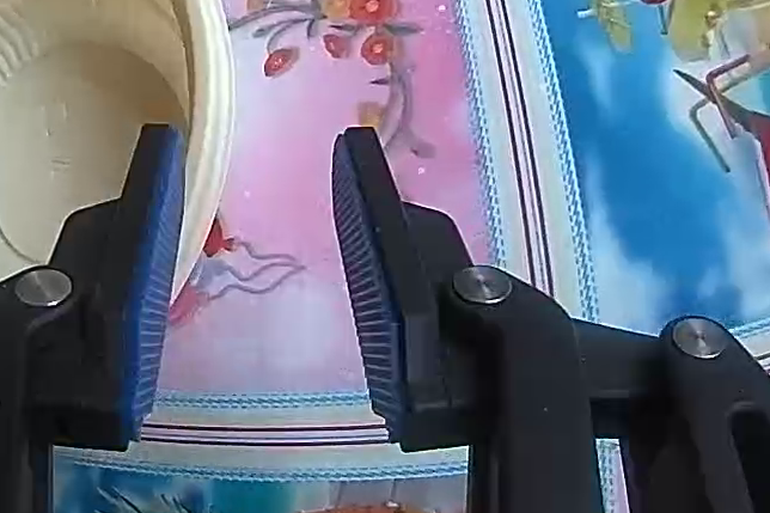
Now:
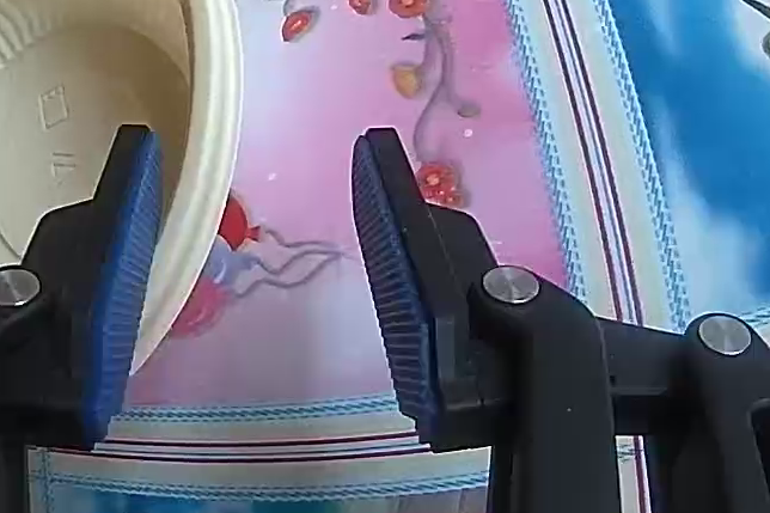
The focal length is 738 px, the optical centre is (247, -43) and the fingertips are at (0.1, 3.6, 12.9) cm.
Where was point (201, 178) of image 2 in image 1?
[196, 191]
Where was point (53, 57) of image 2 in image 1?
[57, 71]
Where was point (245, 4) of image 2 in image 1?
[235, 39]
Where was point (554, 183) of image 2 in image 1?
[492, 221]
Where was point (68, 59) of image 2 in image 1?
[72, 73]
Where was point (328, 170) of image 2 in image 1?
[299, 190]
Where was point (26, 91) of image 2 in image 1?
[30, 101]
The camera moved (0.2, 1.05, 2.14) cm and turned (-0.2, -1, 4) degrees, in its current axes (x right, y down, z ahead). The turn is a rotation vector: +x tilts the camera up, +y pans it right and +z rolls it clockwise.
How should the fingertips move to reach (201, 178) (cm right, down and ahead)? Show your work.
Match in image 1: (196, 191)
Lens distortion: too large to triangulate
Estimated depth ≈ 10.8 cm
Right of the camera = (x - centre x) * depth / focal length = (201 - 247) * 10.8 / 738 = -0.7 cm
Down from the camera = (y - centre y) * depth / focal length = (178 - (-43)) * 10.8 / 738 = 3.2 cm
From the fingertips = (right, down, depth) - fingertips = (-0.7, 3.2, 10.8) - (0.1, 3.6, 12.9) = (-0.8, -0.4, -2.1) cm
Between the fingers? yes
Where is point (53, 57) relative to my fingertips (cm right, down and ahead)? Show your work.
Match in image 1: (57, 71)
Lens distortion: small
Without the rotation = (57, 71) rotated by (0.2, 1, -4) degrees = (79, 80)
Shift in x = 79 - 53 = 26 px
Pixels from centre = 79 - 247 = -168 px
Depth = (focal length * move right - pixels from centre * move ahead) / shift = (738 * 0.2 - (-168) * 2.14) / 26 = (147.6 - (-359.52)) / 26 = 507.12 / 26 = 19.5 cm
Right of the camera ≈ -5.3 cm
Down from the camera ≈ 2.7 cm
From the fingertips = (right, down, depth) - fingertips = (-5.3, 2.7, 19.5) - (0.1, 3.6, 12.9) = (-5.4, -0.9, 6.6) cm
Between the fingers? no
